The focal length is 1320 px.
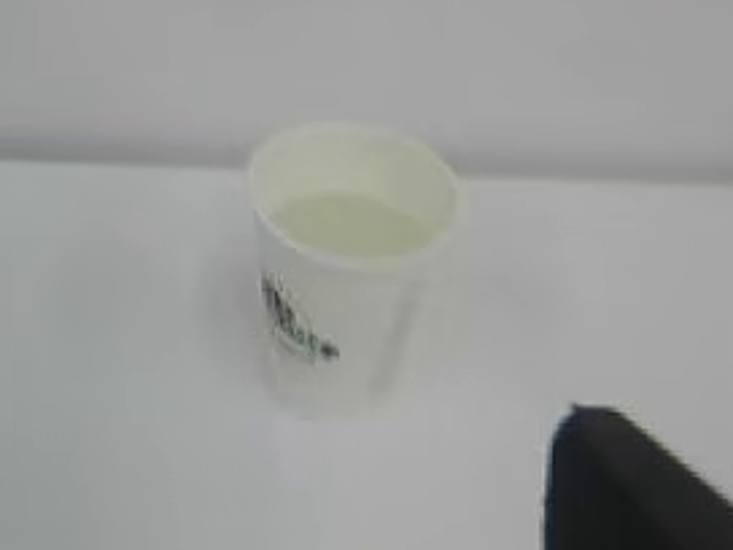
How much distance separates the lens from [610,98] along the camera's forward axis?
0.71m

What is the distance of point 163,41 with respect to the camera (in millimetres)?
669

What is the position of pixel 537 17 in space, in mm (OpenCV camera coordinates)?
(85, -129, 668)

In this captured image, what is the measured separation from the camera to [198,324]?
0.62 m

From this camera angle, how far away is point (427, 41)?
2.220 feet

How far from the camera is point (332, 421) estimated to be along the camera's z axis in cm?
58.2

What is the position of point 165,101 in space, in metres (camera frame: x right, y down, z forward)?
(-0.107, -0.093, 0.700)

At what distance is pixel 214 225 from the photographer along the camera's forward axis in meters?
0.67

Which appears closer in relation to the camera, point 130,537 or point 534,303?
point 130,537

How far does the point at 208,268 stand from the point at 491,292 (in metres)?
0.14

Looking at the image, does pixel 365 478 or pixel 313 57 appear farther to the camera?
pixel 313 57

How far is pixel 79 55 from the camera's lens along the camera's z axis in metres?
0.67

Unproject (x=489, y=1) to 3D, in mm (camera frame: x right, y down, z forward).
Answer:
(61, -136, 660)

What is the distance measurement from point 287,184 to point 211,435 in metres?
0.11

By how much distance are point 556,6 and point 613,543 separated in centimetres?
58.4

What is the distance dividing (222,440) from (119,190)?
0.565ft

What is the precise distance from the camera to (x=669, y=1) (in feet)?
2.18

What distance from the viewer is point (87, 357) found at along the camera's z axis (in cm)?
59.6

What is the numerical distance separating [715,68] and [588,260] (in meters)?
0.12
